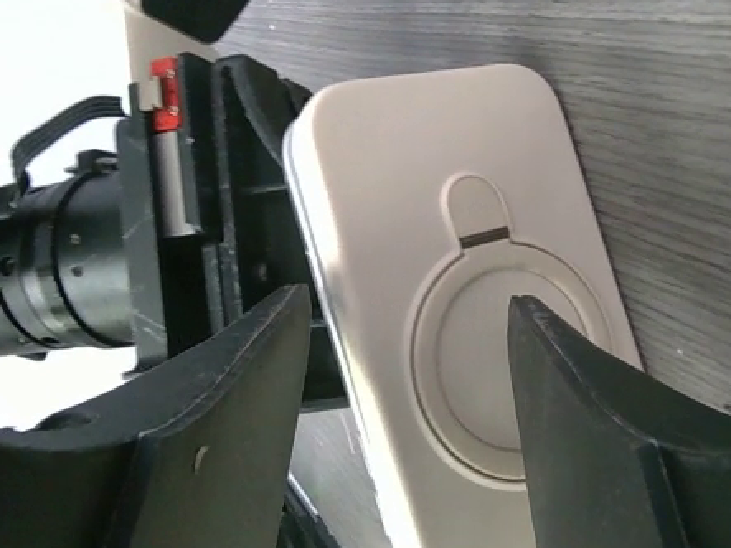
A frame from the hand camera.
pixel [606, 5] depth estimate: 15.2 cm
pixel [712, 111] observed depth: 13.4 cm
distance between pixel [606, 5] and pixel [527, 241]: 6.2 cm
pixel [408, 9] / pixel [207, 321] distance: 13.1 cm
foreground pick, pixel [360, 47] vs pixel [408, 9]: pixel [408, 9]
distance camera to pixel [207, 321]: 18.5 cm
